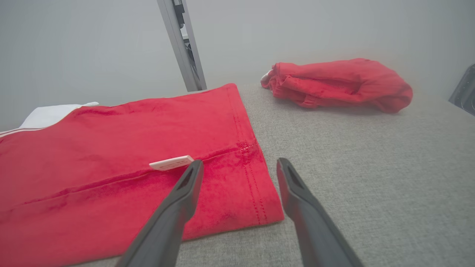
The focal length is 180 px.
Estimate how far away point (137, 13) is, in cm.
49.1
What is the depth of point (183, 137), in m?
0.21
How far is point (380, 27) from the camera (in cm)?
51.4
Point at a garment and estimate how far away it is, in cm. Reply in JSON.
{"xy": [351, 82], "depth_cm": 20.0}
